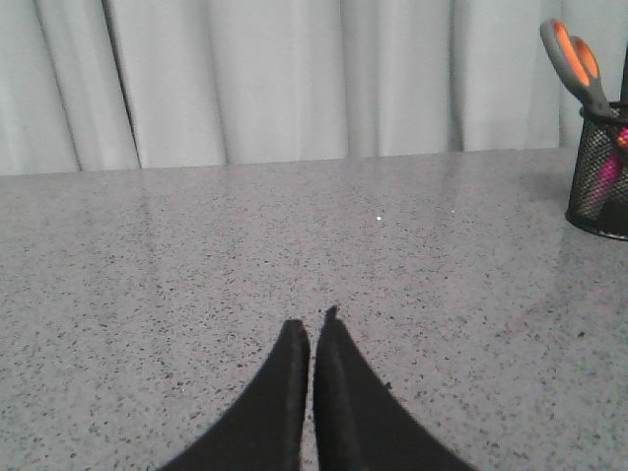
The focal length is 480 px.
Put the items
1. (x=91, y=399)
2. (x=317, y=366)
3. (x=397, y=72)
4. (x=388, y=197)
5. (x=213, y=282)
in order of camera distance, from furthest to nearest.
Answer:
(x=397, y=72), (x=388, y=197), (x=213, y=282), (x=91, y=399), (x=317, y=366)

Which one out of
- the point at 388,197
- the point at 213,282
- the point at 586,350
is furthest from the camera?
the point at 388,197

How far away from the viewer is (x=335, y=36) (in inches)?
22.03

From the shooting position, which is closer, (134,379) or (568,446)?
(568,446)

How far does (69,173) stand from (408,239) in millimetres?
432

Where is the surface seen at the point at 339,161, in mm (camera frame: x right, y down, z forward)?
(33, -95, 615)

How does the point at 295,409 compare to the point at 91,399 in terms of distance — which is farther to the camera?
the point at 91,399

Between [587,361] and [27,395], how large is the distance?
29.2 centimetres

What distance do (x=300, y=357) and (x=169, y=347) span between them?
0.21 m

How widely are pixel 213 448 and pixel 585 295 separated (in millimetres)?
318

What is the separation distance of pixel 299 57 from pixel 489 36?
23.3cm

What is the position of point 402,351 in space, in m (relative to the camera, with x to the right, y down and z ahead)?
(0.050, 0.065, 0.275)

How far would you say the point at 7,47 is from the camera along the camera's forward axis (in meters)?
0.53

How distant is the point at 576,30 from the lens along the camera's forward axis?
61.9cm

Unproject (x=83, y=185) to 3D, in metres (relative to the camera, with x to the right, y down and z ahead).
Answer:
(-0.261, -0.057, 0.553)

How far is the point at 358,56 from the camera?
595mm

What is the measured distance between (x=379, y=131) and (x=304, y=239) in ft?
0.90

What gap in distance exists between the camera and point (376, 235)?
411 millimetres

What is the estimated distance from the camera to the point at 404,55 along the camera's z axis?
0.58 m

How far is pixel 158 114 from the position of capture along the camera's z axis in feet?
1.89

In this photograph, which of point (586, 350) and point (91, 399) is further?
point (586, 350)

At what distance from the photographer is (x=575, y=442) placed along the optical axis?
0.22 meters

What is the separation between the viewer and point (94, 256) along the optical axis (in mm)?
394
